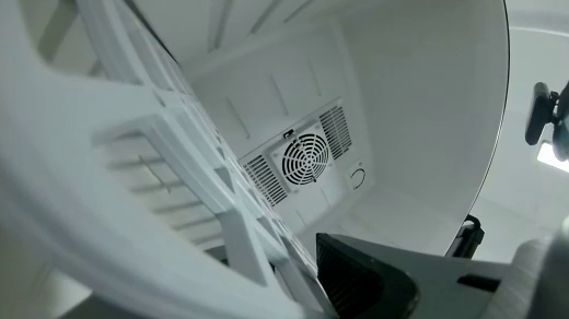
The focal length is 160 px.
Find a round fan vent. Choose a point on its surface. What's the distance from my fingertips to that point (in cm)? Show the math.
Where the fingertips would meet: at (301, 226), depth ≈ 11.0 cm
Round fan vent: at (304, 161), depth ≈ 24.7 cm
Ahead = object depth - fingertip depth = 24.7 - 11.0 = 13.7 cm
Right of the fingertips ≈ 1.3 cm
Down from the fingertips ≈ -3.7 cm
Total distance = √(ahead² + right² + down²) = √(13.7² + 1.3² + (-3.7)²) = 14.3 cm
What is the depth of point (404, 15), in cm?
12.5
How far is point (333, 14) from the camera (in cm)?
17.1
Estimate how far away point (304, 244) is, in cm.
29.8
